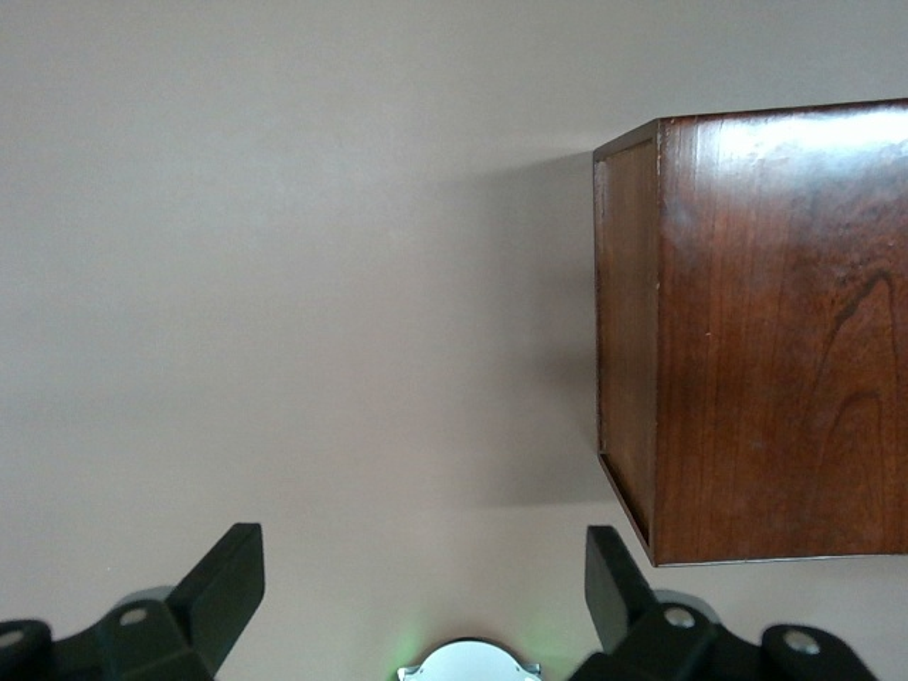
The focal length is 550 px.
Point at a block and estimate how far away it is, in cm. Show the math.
Position in the image: (752, 227)
Opposite edges: (749, 112), (758, 558)
Size in pixels = sqrt((758 - 749)^2 + (558 - 112)^2) = 446 px
Actual size: about 33.9 cm
Distance from the camera = focal length * actual size / size in pixels = 550 * 33.9 / 446 = 41.8 cm
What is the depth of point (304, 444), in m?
0.658
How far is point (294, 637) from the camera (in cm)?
72.2
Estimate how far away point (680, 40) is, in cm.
54.4
